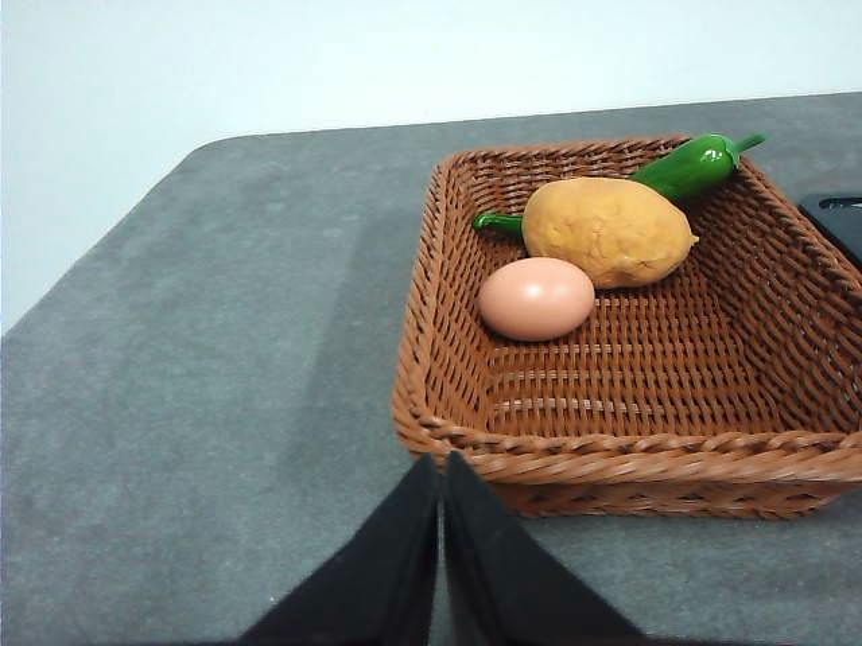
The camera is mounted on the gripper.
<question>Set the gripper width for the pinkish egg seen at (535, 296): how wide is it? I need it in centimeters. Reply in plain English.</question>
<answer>The span of the pinkish egg seen at (535, 296) from edge to edge is 5.9 centimeters.</answer>
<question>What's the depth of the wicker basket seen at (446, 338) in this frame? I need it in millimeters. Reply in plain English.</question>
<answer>The wicker basket seen at (446, 338) appears at a camera distance of 271 millimeters.</answer>
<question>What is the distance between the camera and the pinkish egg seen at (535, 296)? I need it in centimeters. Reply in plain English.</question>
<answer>From the viewpoint of this photo, the pinkish egg seen at (535, 296) is 30.2 centimeters away.</answer>
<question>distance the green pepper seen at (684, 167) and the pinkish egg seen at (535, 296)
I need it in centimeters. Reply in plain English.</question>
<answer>A straight line from the green pepper seen at (684, 167) to the pinkish egg seen at (535, 296) would be 14.4 centimeters long.</answer>
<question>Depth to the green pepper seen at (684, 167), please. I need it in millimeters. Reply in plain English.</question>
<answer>In this image, the depth of the green pepper seen at (684, 167) is roughly 367 millimeters.</answer>
